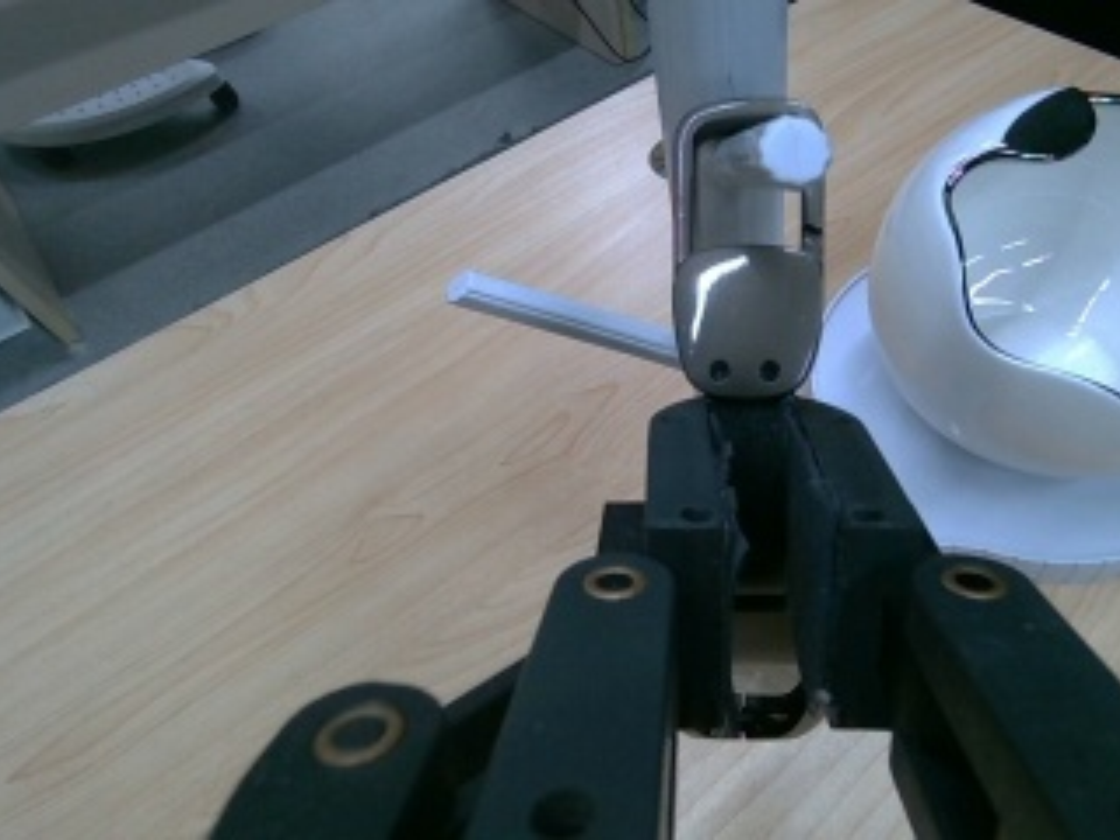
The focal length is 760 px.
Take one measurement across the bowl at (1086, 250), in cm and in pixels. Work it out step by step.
True span ≈ 12.1 cm
Edges: (1073, 475), (1089, 97)
Span in pixels = √((1089 − 1073)² + (475 − 97)²) = 378 px
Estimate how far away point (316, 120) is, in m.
1.599
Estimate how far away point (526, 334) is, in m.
0.360
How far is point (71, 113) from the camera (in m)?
1.487
